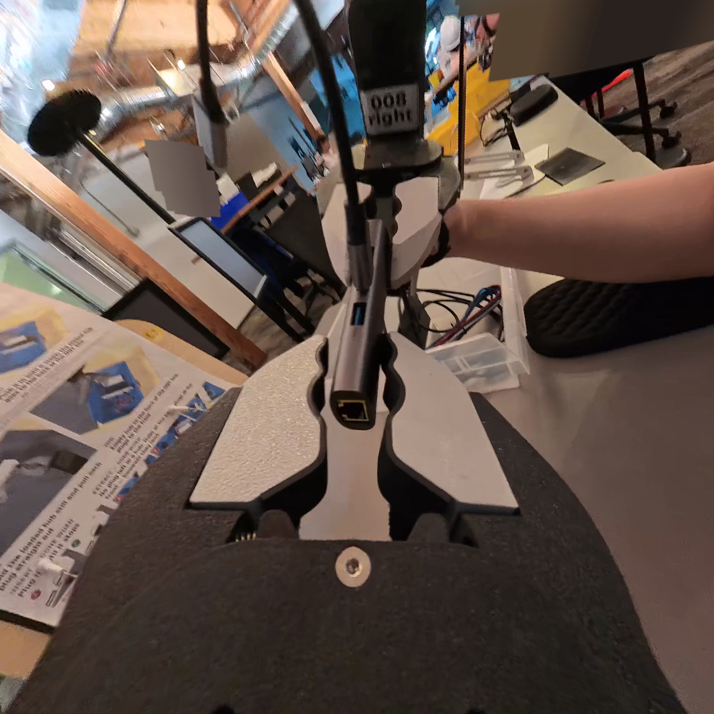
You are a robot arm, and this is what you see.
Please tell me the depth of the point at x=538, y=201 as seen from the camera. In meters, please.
about 0.276m

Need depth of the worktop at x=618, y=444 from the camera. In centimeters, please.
about 25.5cm

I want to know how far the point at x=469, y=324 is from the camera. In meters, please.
about 0.428m

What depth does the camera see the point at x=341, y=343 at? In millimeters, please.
about 114mm

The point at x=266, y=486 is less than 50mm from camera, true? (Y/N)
N

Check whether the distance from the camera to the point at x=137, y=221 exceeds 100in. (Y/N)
Y

